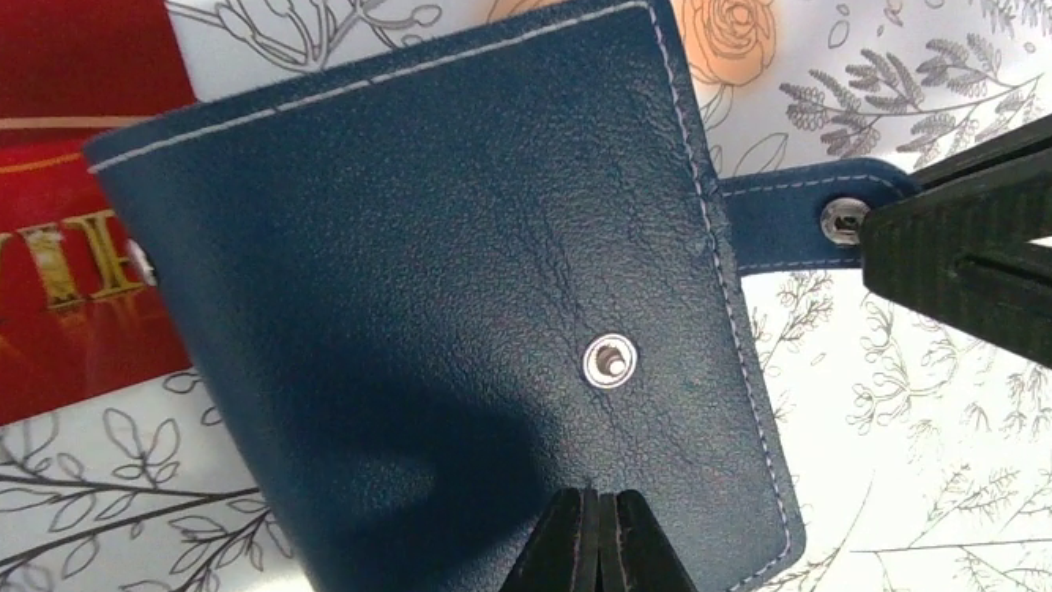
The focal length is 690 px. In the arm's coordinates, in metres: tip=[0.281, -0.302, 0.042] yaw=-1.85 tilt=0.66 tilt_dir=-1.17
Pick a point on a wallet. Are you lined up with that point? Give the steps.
Wallet: pixel (429, 226)
Going straight down, the gripper lands at: (503, 461)
Offset right in the picture: about -0.022 m
Offset up in the picture: about 0.041 m
Picture right, in the arm's axes = (cos(yaw), sin(yaw)) = (cos(-1.85), sin(-1.85)) = (-0.276, -0.961)
Picture up, in the arm's axes = (-sin(yaw), cos(yaw)) = (0.961, -0.276)
Move = offset right * picture right + offset up * picture up = -0.022 * (-0.276, -0.961) + 0.041 * (0.961, -0.276) = (0.045, 0.010) m
New position = tip + move = (0.281, -0.302) + (0.045, 0.010) = (0.326, -0.292) m
Distance to move = sqrt(0.045^2 + 0.010^2) = 0.046 m
Lined up (within 0.02 m)? 0.046 >= 0.02, so no
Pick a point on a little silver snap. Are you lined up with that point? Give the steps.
Little silver snap: pixel (611, 352)
Going straight down, the gripper lands at: (503, 461)
Offset right in the picture: about 0.005 m
Offset up in the picture: about 0.023 m
Picture right, in the arm's axes = (cos(yaw), sin(yaw)) = (cos(-1.85), sin(-1.85)) = (-0.276, -0.961)
Picture up, in the arm's axes = (-sin(yaw), cos(yaw)) = (0.961, -0.276)
Move = offset right * picture right + offset up * picture up = 0.005 * (-0.276, -0.961) + 0.023 * (0.961, -0.276) = (0.021, -0.011) m
New position = tip + move = (0.281, -0.302) + (0.021, -0.011) = (0.302, -0.313) m
Distance to move = sqrt(0.021^2 + (-0.011)^2) = 0.024 m
Lined up (within 0.02 m)? 0.024 >= 0.02, so no
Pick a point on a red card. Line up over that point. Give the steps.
Red card: pixel (48, 63)
Going straight down, the gripper lands at: (503, 461)
Offset right in the picture: about -0.064 m
Offset up in the picture: about 0.064 m
Picture right, in the arm's axes = (cos(yaw), sin(yaw)) = (cos(-1.85), sin(-1.85)) = (-0.276, -0.961)
Picture up, in the arm's axes = (-sin(yaw), cos(yaw)) = (0.961, -0.276)
Move = offset right * picture right + offset up * picture up = -0.064 * (-0.276, -0.961) + 0.064 * (0.961, -0.276) = (0.079, 0.044) m
New position = tip + move = (0.281, -0.302) + (0.079, 0.044) = (0.360, -0.258) m
Distance to move = sqrt(0.079^2 + 0.044^2) = 0.090 m
Lined up to begin with (within 0.02 m)? 0.090 >= 0.02, so no
